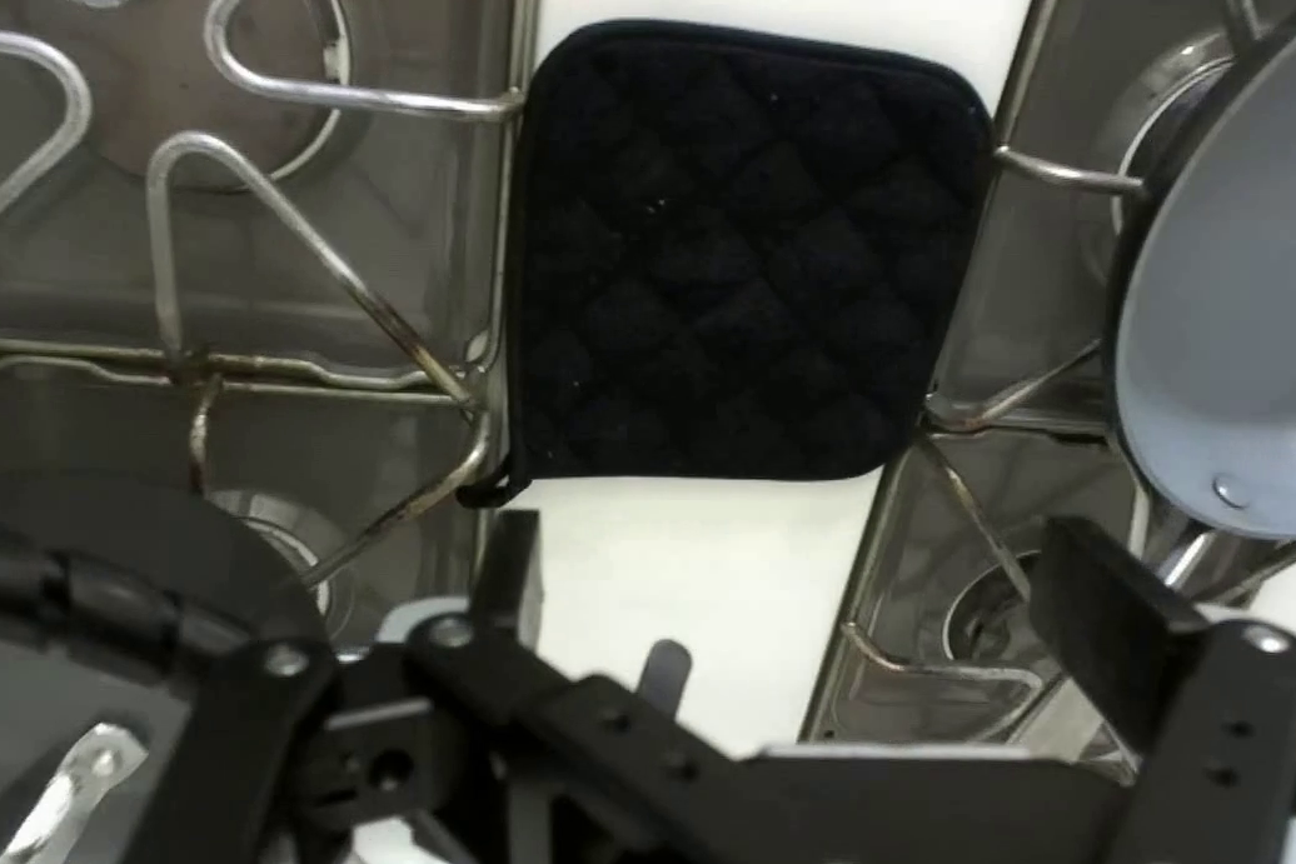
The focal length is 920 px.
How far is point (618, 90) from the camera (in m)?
0.30
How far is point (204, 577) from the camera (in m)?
0.30
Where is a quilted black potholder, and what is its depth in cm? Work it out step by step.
Pixel: (751, 166)
Endpoints: (508, 250), (947, 322)
Size in pixels = √((947 - 508)² + (322 - 250)²) = 445 px
Physical size ≈ 16.9 cm
Distance = focal length · physical size / size in pixels = 920 · 16.9 / 445 = 34.9 cm
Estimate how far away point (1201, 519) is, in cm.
34.9
